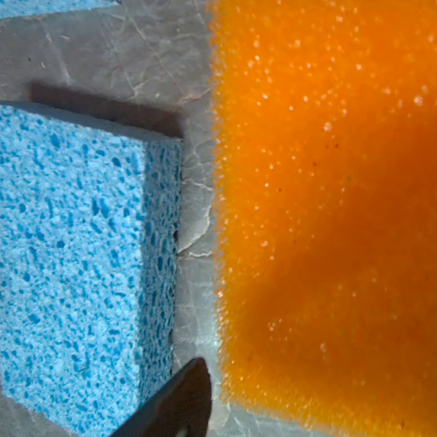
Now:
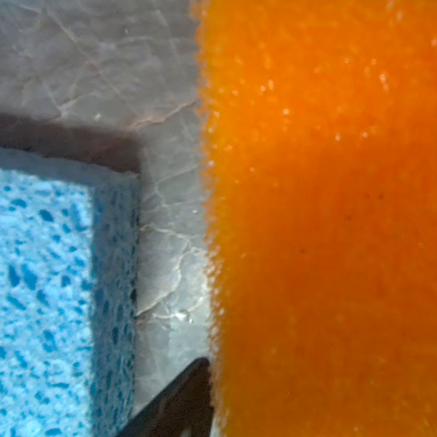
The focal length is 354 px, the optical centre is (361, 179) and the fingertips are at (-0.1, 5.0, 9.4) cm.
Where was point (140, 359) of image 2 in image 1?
[179, 290]
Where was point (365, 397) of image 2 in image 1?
[329, 319]
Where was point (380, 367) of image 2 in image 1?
[339, 294]
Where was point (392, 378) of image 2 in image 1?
[349, 304]
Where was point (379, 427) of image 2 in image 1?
[340, 348]
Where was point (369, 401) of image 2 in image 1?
[332, 324]
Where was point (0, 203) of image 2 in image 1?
[89, 152]
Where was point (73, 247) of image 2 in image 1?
[132, 186]
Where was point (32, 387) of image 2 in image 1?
[102, 294]
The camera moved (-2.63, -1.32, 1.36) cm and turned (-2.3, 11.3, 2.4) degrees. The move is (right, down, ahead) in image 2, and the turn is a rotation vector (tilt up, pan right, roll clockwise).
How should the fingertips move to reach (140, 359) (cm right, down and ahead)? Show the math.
Same point in image 1: (179, 290)
Lens distortion: small
Without the rotation = (179, 290) rotated by (2.3, -11.3, -2.4) degrees = (88, 298)
Disparity in y = 298 - 359 = -61 px
Pixels from centre = 298 - 179 = 119 px
Depth = (focal length * move down - pixels from centre * move ahead) / disparity = (354 * (-1.32) - 119 * 1.36) / (-61) = (-467.28 - 161.84) / (-61) = -629.12 / (-61) = 10.3 cm
Right of the camera: about -6.5 cm
Down from the camera: about 4.9 cm
Offset = (right, down, depth) - fingertips = (-6.5, 4.9, 10.3) - (-0.1, 5.0, 9.4) = (-6.4, -0.1, 0.9) cm
Would the fingertips close on that exact spot? no
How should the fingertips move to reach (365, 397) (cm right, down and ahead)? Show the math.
Same point in image 1: (329, 319)
Lens distortion: small
Without the rotation = (329, 319) rotated by (2.3, -11.3, -2.4) degrees = (263, 310)
Disparity in x = 263 - 365 = -102 px
Pixels from centre = 263 - 361 = -98 px
Depth = (focal length * move right - pixels from centre * move ahead) / disparity = (354 * (-2.63) - (-98) * 1.36) / (-102) = (-931.02 - (-133.28)) / (-102) = -797.74 / (-102) = 7.8 cm
Right of the camera: about 0.1 cm
Down from the camera: about 4.5 cm
Offset = (right, down, depth) - fingertips = (0.1, 4.5, 7.8) - (-0.1, 5.0, 9.4) = (0.2, -0.5, -1.6) cm
Would the fingertips close on that exact spot? maybe
